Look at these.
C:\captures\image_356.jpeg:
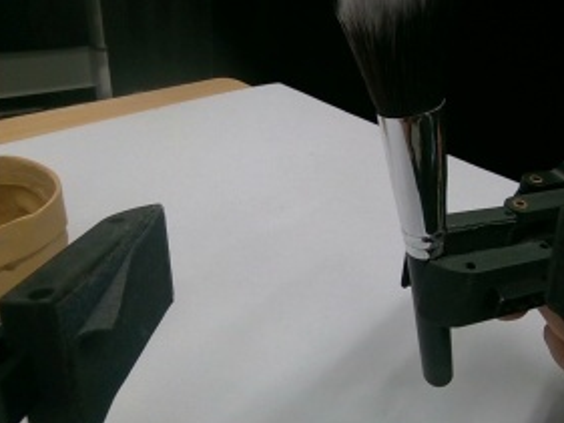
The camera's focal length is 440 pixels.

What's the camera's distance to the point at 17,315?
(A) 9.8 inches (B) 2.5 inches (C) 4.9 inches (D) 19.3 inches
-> (B) 2.5 inches
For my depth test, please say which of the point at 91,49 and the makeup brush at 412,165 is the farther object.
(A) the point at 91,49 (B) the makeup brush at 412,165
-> (A) the point at 91,49
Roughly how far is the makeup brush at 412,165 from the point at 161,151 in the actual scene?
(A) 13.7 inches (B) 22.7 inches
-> (A) 13.7 inches
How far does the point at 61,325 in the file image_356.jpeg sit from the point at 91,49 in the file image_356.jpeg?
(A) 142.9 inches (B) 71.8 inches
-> (B) 71.8 inches
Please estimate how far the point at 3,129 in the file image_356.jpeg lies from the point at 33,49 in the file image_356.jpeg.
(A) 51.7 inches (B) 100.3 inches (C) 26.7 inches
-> (A) 51.7 inches
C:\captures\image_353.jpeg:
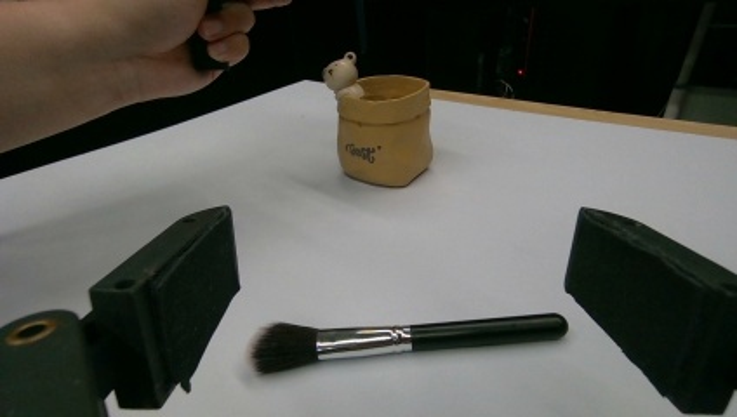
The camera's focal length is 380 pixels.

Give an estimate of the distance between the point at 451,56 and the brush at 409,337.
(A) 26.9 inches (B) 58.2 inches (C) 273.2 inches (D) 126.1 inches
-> (B) 58.2 inches
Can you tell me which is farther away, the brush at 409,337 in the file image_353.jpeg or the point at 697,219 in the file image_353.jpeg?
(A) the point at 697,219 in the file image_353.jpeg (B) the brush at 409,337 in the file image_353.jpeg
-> (A) the point at 697,219 in the file image_353.jpeg
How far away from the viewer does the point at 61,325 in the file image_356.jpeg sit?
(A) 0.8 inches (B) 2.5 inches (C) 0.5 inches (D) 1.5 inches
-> (B) 2.5 inches
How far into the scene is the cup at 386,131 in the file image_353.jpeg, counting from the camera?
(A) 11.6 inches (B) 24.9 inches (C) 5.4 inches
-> (A) 11.6 inches
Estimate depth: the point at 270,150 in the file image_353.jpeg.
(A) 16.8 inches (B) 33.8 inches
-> (A) 16.8 inches
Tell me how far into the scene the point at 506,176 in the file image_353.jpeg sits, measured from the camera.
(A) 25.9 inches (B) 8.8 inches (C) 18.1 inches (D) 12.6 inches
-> (D) 12.6 inches
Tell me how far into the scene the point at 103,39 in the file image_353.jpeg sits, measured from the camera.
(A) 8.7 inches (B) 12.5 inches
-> (A) 8.7 inches
